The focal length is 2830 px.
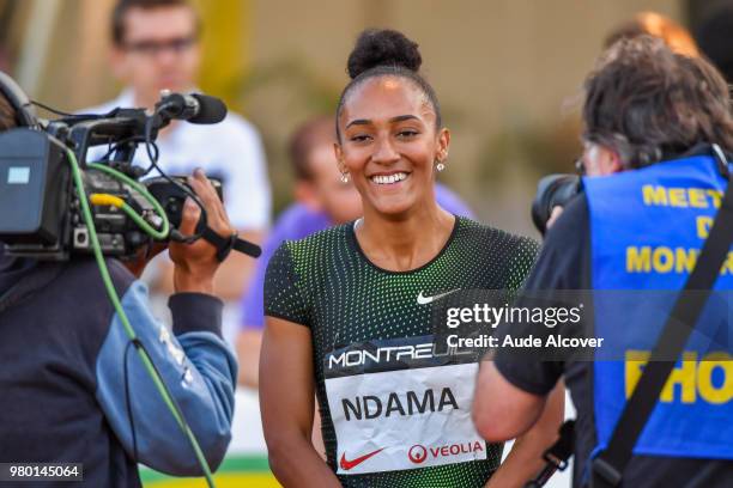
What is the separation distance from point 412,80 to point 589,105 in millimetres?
1456

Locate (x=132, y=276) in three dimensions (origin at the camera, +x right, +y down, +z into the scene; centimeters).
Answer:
(-53, 7, 637)

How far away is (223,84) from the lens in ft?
58.4

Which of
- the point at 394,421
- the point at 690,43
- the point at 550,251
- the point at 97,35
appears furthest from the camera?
the point at 97,35

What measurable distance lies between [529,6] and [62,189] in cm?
1395

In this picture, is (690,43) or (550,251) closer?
(550,251)

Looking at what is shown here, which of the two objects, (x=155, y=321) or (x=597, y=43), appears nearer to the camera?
(x=155, y=321)

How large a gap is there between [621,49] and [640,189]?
0.60 meters

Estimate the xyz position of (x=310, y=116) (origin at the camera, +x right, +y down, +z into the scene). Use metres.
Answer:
(-0.38, -0.87, 19.25)

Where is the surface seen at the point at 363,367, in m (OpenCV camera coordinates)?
(-0.01, 0.31, 7.18)

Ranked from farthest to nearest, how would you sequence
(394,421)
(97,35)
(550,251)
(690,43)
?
(97,35) → (690,43) → (394,421) → (550,251)

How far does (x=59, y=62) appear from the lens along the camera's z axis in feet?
57.9

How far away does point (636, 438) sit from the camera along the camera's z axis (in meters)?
5.67

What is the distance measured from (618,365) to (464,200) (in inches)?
541

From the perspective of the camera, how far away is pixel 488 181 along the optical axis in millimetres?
19547

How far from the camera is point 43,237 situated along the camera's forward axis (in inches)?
235

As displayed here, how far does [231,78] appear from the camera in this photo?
1792 cm

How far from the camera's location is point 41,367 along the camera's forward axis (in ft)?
20.1

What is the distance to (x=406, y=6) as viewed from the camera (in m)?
19.8

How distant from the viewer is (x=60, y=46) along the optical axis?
17.7 metres

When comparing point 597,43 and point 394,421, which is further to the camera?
point 597,43

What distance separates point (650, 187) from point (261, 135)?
13.4 meters

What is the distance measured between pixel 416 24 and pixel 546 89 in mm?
1066
